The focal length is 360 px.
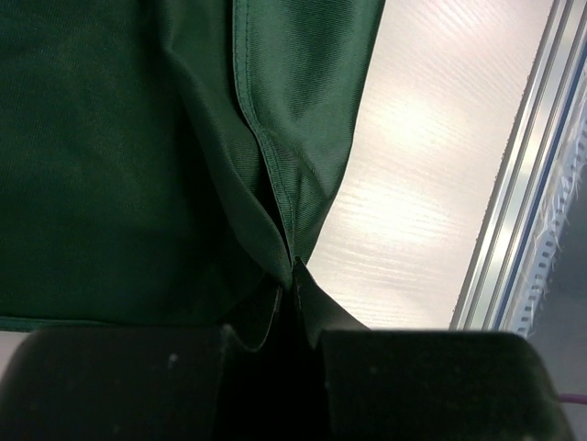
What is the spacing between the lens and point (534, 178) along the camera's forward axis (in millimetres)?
317

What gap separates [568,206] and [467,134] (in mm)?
190

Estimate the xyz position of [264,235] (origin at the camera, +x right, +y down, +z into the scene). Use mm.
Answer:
(-11, 5, 139)

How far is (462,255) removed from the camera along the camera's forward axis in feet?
0.930

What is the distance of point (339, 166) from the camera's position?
0.191m

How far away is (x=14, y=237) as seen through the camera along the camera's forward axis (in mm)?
129

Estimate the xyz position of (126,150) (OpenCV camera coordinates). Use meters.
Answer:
(-0.067, -0.029, 0.142)

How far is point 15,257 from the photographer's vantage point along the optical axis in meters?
0.130

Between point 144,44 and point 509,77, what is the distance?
10.25 inches

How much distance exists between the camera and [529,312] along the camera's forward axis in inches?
14.21

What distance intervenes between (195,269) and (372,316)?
130 mm

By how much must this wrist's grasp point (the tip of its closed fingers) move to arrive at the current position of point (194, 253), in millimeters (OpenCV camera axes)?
(-42, -4, 15)

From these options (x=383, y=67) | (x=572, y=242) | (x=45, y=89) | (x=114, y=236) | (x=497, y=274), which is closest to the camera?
(x=45, y=89)

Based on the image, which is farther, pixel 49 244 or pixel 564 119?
pixel 564 119

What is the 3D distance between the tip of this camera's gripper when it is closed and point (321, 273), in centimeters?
6.5

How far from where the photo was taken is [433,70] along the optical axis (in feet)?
0.738

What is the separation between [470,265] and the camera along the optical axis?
0.292 m

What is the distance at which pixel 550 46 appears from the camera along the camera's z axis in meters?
0.290

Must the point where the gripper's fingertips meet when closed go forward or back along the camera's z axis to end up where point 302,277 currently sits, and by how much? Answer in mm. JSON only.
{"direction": "back", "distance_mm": 30}

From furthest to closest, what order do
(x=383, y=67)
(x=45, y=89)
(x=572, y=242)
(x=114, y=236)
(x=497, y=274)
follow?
(x=572, y=242) > (x=497, y=274) > (x=383, y=67) > (x=114, y=236) > (x=45, y=89)

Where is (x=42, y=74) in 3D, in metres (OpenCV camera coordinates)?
(-0.087, -0.051, 0.123)

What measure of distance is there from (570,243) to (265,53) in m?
0.390

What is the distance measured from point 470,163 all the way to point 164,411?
0.922 ft

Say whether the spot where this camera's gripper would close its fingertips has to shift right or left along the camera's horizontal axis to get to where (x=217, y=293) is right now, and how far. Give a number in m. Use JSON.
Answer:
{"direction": "left", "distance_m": 0.033}

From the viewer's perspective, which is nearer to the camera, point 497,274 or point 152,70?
point 152,70

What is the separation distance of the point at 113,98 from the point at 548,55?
32.9 centimetres
